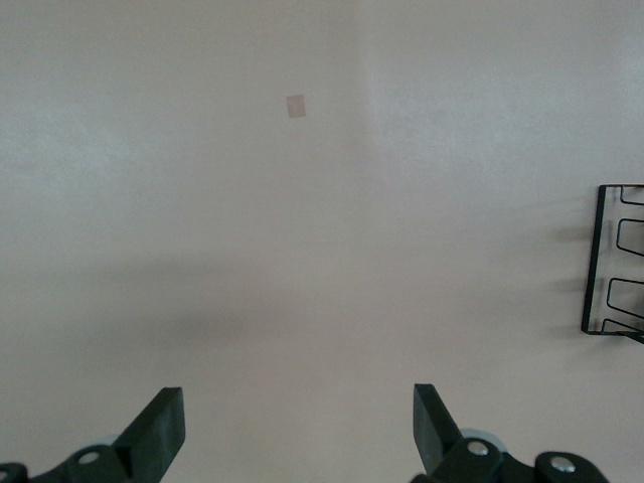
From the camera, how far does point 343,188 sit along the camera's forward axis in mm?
555

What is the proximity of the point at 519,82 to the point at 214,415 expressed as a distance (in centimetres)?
66.4

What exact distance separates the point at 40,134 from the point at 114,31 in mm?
173

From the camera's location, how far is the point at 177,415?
5.74 inches

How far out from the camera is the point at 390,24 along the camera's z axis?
52.2 centimetres

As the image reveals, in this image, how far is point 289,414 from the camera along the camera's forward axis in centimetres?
60.6

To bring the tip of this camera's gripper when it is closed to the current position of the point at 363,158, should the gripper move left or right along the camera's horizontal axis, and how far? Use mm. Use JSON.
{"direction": "right", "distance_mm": 65}

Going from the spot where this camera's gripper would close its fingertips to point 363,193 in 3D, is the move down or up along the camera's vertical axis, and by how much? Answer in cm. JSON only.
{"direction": "up", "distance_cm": 13.7}

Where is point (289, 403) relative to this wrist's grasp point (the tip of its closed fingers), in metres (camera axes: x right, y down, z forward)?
(-0.045, 0.181, 0.439)

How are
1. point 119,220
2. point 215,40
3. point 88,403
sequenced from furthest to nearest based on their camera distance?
point 88,403 > point 119,220 > point 215,40

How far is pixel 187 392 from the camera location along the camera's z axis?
1.957 ft

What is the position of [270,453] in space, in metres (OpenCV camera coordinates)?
(-0.087, 0.330, 0.616)

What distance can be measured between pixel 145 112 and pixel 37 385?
1.456 ft

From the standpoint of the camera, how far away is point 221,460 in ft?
2.019

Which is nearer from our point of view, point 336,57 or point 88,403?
point 336,57

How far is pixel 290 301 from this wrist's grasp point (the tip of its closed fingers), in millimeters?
417

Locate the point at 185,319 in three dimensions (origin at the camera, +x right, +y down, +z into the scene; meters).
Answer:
(-0.208, 0.110, 0.579)

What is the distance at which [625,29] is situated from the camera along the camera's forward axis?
53.1 cm

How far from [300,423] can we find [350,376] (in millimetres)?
110

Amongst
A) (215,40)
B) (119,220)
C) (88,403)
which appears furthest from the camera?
(88,403)

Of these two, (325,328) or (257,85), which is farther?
(325,328)

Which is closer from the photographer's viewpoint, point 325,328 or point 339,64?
point 339,64

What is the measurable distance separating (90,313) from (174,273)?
0.467ft

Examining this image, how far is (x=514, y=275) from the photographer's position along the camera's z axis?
1.907 feet

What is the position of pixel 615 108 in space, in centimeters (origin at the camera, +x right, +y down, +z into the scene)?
(41.0, -19.5, 54.7)

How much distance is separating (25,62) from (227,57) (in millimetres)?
269

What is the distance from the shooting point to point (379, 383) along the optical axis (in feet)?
1.975
